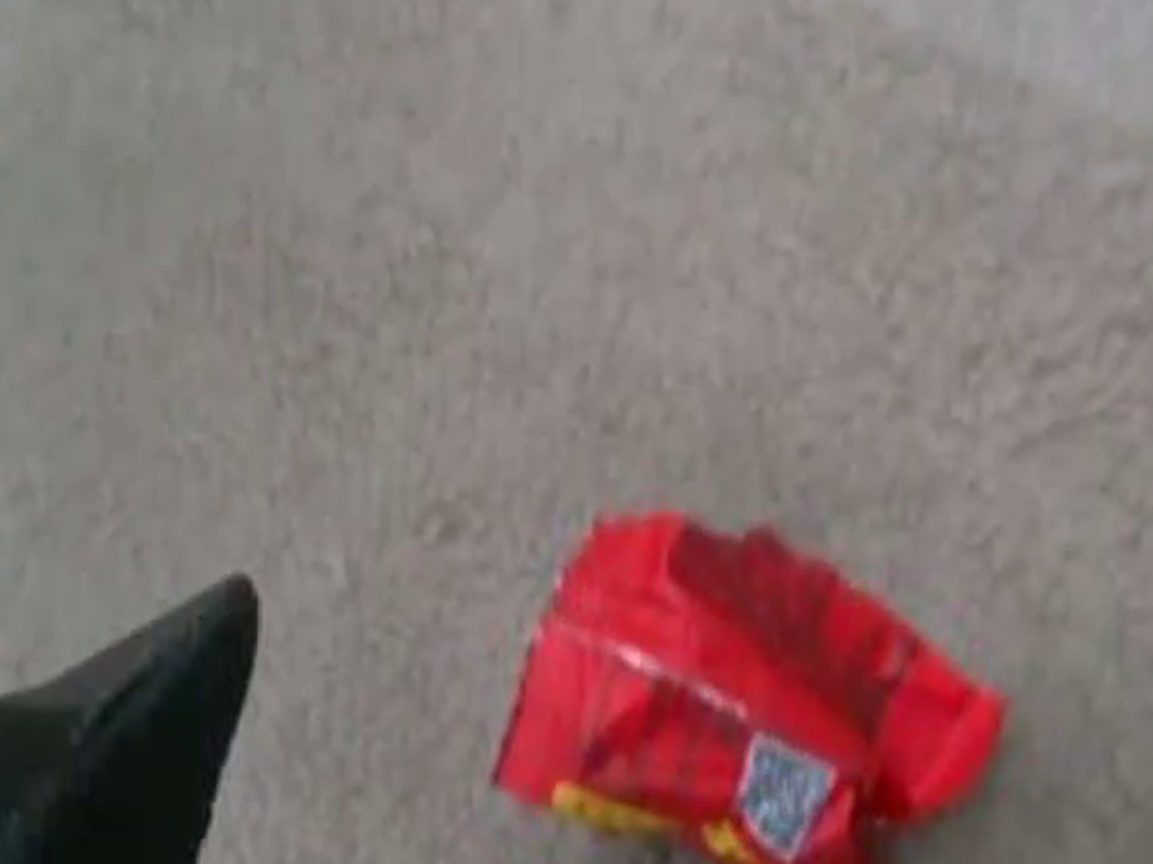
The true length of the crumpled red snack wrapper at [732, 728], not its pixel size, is 71 mm.
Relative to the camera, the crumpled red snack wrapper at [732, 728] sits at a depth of 171 mm.
